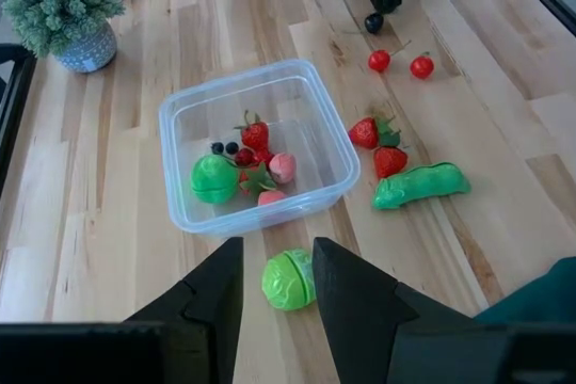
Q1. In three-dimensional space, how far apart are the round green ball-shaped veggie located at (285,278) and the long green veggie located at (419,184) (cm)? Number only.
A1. 15.6

